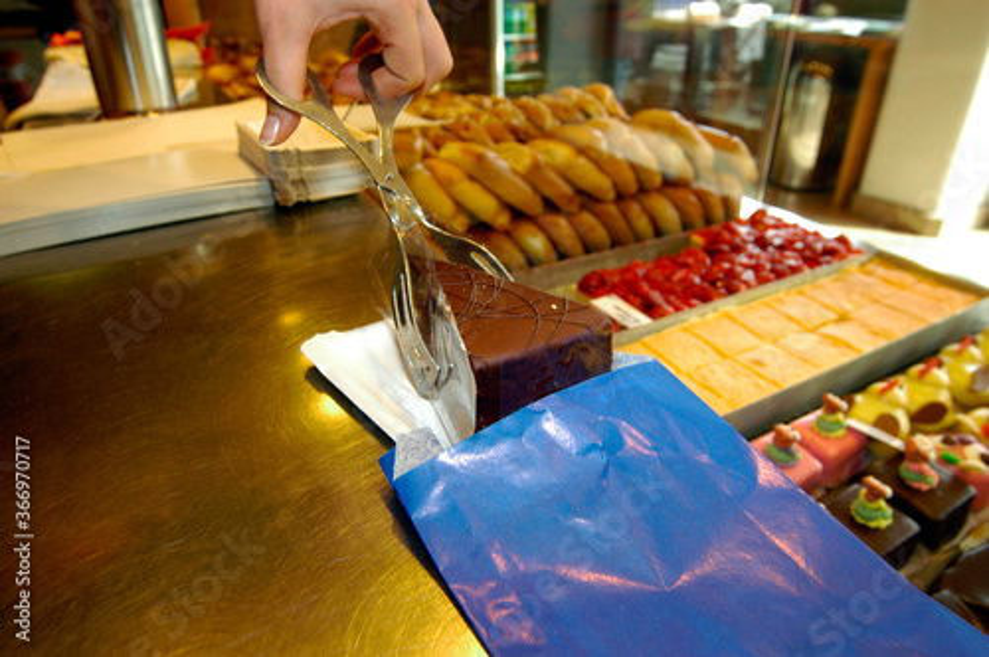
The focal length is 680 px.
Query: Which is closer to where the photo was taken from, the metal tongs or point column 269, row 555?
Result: point column 269, row 555
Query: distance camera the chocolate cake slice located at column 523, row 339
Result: 32.5 centimeters
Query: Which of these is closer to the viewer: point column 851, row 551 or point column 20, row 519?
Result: point column 851, row 551
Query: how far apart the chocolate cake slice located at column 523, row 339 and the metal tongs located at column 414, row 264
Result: 7.8 centimeters
